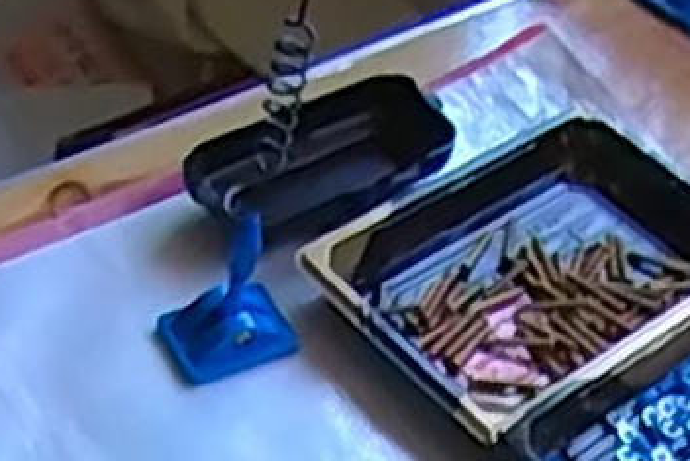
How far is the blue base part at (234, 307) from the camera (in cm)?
48.8
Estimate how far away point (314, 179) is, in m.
0.545
